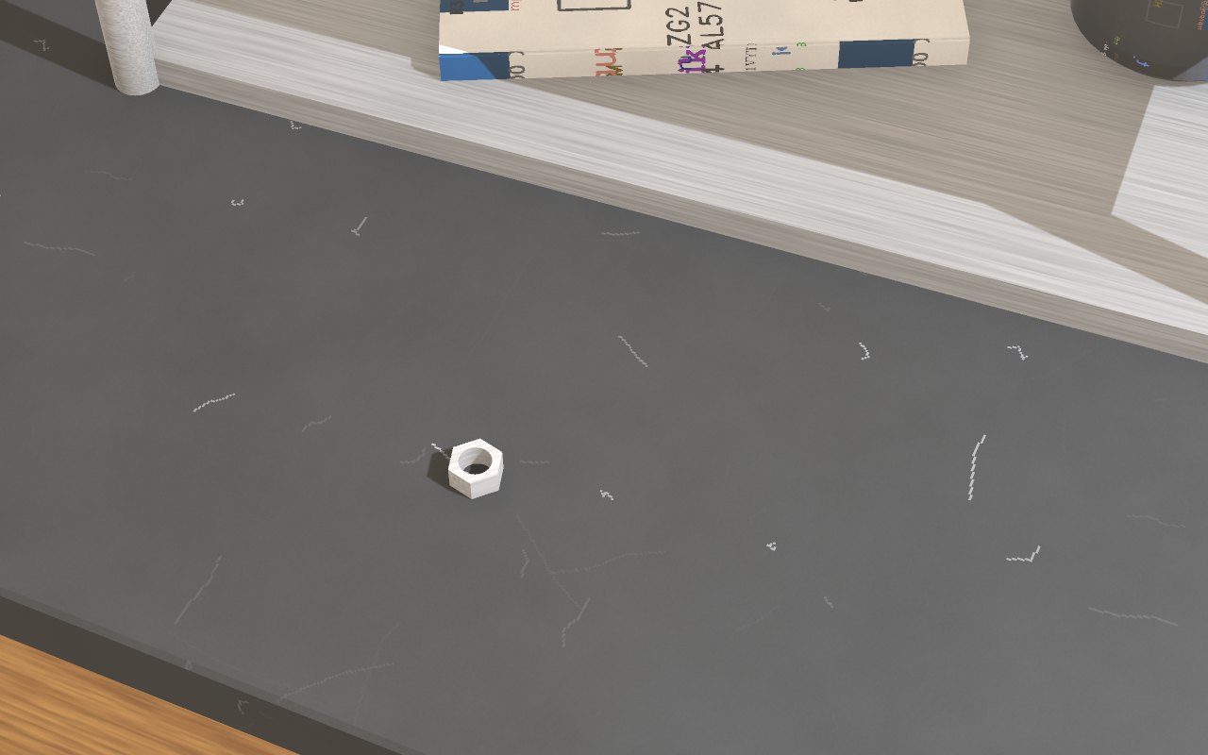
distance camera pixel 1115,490 approximately 73.7 centimetres
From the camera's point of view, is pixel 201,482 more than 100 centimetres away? no
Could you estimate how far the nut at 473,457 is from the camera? approximately 74.5 centimetres
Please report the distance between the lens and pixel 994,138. approximately 82.1 centimetres
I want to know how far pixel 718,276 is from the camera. approximately 79.9 centimetres
